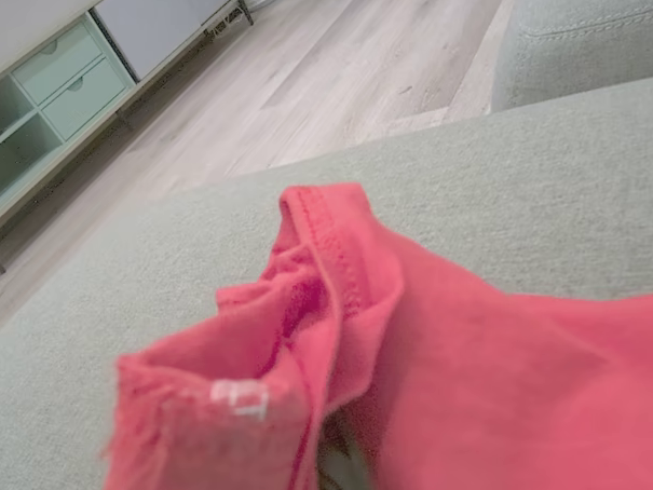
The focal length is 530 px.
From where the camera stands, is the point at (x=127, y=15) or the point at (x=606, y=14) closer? point at (x=606, y=14)
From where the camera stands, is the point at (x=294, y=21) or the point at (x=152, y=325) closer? point at (x=152, y=325)
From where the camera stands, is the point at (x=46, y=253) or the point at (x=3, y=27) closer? point at (x=46, y=253)
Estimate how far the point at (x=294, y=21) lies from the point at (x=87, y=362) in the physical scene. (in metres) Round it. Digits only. 2.6
